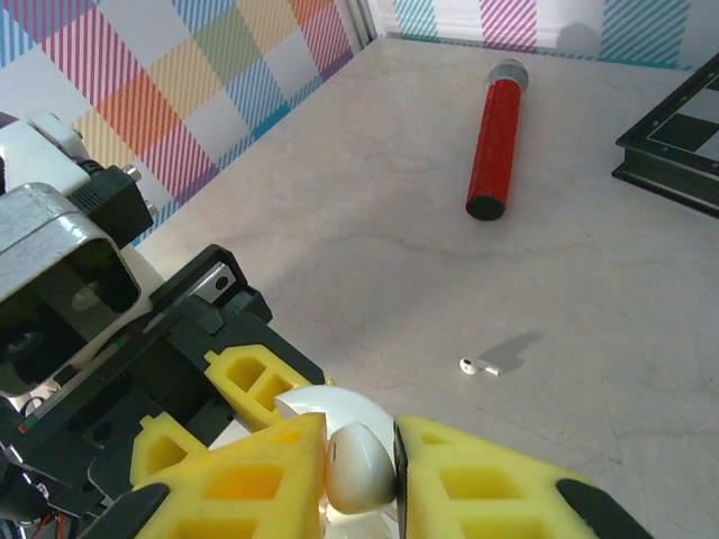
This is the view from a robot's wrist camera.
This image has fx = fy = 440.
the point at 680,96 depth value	16.2in
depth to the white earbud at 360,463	3.2in
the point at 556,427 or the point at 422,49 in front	The point at 556,427
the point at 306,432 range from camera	3.1in
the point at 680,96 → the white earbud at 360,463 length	19.4in
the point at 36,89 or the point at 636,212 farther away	The point at 36,89
